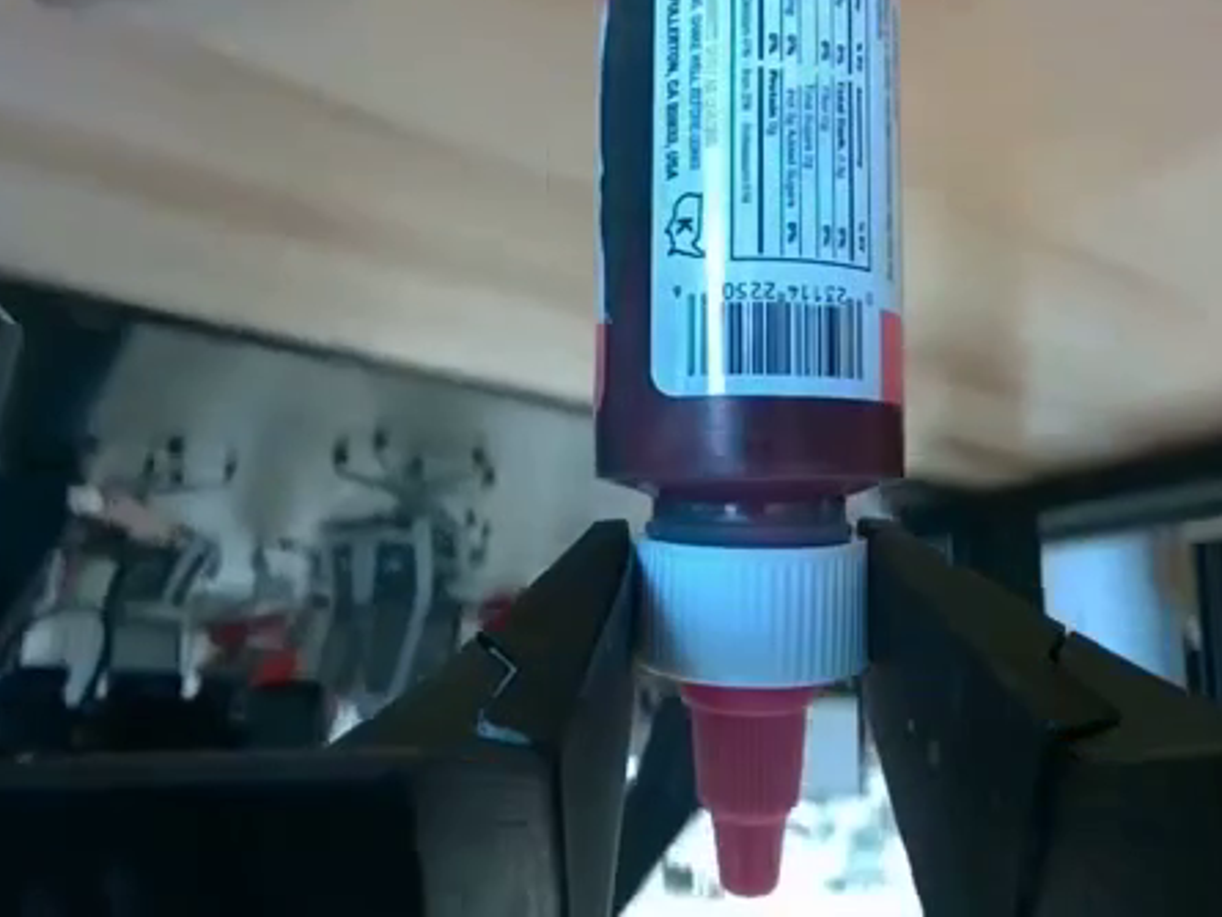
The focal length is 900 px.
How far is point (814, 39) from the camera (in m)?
0.087
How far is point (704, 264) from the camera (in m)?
0.086
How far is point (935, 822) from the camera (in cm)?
7.9
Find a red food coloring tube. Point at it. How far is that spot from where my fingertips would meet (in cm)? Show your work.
Where the fingertips would meet: at (765, 574), depth: about 10.9 cm
Red food coloring tube: at (742, 234), depth: about 8.5 cm
Forward = object depth - fingertip depth = 8.5 - 10.9 = -2.4 cm
Right of the fingertips: about -0.4 cm
Down from the fingertips: about -3.6 cm
Total distance = sqrt(forward^2 + right^2 + down^2) = sqrt((-2.4)^2 + (-0.4)^2 + (-3.6)^2) = 4.3 cm
